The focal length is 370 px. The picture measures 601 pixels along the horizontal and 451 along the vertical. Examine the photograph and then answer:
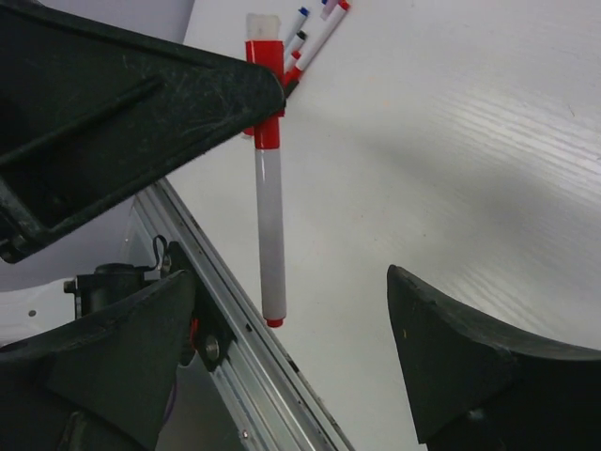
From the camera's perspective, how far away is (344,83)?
0.323 meters

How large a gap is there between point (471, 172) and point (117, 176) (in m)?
0.207

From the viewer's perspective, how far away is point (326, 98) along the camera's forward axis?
0.338m

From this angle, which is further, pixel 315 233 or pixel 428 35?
pixel 315 233

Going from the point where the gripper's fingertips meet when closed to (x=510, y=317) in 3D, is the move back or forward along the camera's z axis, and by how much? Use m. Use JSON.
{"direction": "forward", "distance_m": 0.067}

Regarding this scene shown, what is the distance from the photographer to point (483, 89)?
9.18 inches

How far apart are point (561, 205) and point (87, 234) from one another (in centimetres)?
73.4

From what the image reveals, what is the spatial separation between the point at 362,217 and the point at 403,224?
0.038 metres

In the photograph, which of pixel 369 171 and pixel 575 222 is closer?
pixel 575 222

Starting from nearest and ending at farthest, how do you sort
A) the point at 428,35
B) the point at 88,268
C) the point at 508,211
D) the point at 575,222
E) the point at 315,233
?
the point at 575,222 → the point at 508,211 → the point at 428,35 → the point at 315,233 → the point at 88,268

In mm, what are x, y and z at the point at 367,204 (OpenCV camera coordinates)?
(53, -19, 299)

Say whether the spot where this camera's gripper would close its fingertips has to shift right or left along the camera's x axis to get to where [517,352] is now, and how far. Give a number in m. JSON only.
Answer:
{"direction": "right", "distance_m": 0.042}

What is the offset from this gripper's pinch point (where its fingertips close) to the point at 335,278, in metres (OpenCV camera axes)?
(0.034, 0.024, 0.172)

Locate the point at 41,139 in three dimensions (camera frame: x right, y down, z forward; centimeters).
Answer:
(-7.5, -2.5, 10.5)

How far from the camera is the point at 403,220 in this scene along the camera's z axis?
0.273 metres

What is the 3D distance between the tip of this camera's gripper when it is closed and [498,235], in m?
0.145

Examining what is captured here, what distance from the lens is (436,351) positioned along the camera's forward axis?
91mm

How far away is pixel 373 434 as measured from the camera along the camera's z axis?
28.5 centimetres

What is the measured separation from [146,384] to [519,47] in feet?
0.843

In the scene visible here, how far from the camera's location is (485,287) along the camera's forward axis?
227 mm

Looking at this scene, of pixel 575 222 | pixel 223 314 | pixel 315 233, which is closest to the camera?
pixel 575 222

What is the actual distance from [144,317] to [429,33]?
267 millimetres

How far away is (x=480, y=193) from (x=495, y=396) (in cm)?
19.3

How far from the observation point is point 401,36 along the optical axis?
0.281 meters

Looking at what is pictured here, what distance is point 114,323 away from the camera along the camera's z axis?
8.8 cm

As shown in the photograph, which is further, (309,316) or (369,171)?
(309,316)

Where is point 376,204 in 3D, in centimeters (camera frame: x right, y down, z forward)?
(5.8, -1.9, 29.2)
